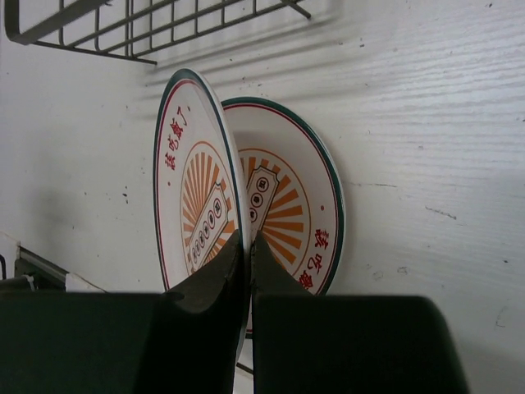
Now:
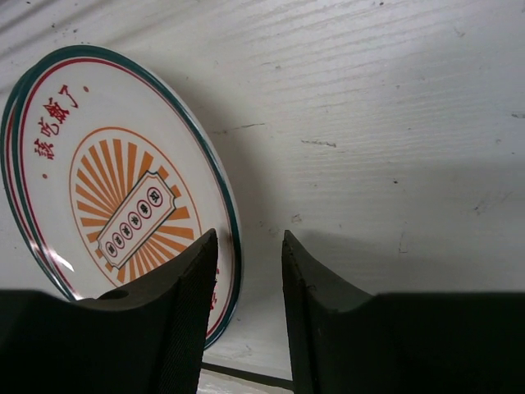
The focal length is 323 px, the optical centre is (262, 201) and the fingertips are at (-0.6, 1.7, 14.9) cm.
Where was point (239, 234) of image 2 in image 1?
[338, 265]
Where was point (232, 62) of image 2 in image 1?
[382, 135]
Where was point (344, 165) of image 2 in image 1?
[459, 236]
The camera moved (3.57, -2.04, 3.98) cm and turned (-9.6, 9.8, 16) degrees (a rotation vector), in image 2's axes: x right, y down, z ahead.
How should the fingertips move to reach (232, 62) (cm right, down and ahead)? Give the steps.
Match in image 1: (382, 135)
Lens distortion: small
Corrected for the turn = (382, 135) rotated by (9.6, -9.8, -16) degrees = (298, 57)
Shift in x = 298 - 232 = 66 px
Pixels from centre = 298 - 262 = 36 px
Depth = (focal length * move right - pixels from centre * move ahead) / shift = (323 * 3.57 - 36 * 3.98) / 66 = (1153.11 - 143.28) / 66 = 1009.83 / 66 = 15.3 cm
Right of the camera = (x - centre x) * depth / focal length = (232 - 262) * 15.3 / 323 = -1.4 cm
Down from the camera = (y - centre y) * depth / focal length = (62 - 201) * 15.3 / 323 = -6.6 cm
Offset = (right, down, depth) - fingertips = (-1.4, -6.6, 15.3) - (-0.6, 1.7, 14.9) = (-0.8, -8.3, 0.4) cm
Between the fingers? no
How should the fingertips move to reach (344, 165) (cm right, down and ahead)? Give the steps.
Match in image 1: (459, 236)
Lens distortion: too large to triangulate
Depth by eye ≈ 14.4 cm
Right of the camera = (x - centre x) * depth / focal length = (344 - 262) * 14.4 / 323 = 3.7 cm
Down from the camera = (y - centre y) * depth / focal length = (165 - 201) * 14.4 / 323 = -1.6 cm
Offset = (right, down, depth) - fingertips = (3.7, -1.6, 14.4) - (-0.6, 1.7, 14.9) = (4.3, -3.3, -0.5) cm
Between the fingers? no
